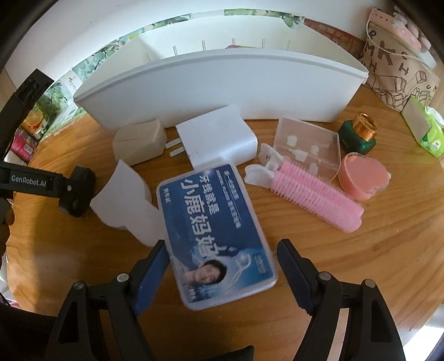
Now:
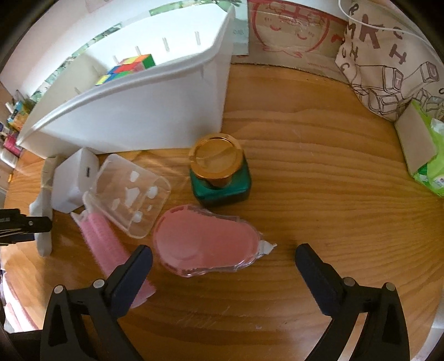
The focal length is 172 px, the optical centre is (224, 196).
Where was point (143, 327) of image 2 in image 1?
[344, 269]
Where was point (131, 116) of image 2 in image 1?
[319, 87]
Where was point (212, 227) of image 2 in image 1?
[370, 164]
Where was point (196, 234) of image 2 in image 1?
[365, 168]
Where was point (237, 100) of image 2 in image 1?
hidden
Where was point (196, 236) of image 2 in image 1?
[366, 169]
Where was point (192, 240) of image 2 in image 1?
[365, 172]
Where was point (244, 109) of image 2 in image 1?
hidden
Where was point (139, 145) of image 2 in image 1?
[294, 114]
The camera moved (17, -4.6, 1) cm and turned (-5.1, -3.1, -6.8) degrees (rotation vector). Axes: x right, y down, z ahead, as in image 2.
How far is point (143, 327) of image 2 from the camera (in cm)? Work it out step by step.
Same point in image 1: (344, 269)
Lens distortion: too large to triangulate
Depth by eye ≈ 10.0 cm
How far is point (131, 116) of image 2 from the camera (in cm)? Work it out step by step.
Same point in image 1: (319, 87)
Lens distortion: too large to triangulate
Depth by eye ≈ 9.4 cm
